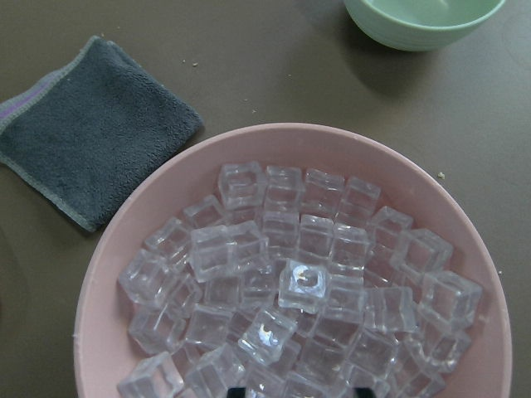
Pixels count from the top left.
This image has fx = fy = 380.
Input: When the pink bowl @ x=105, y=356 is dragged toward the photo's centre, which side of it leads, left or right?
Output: Right
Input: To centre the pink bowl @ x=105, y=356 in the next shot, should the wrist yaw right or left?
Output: Left
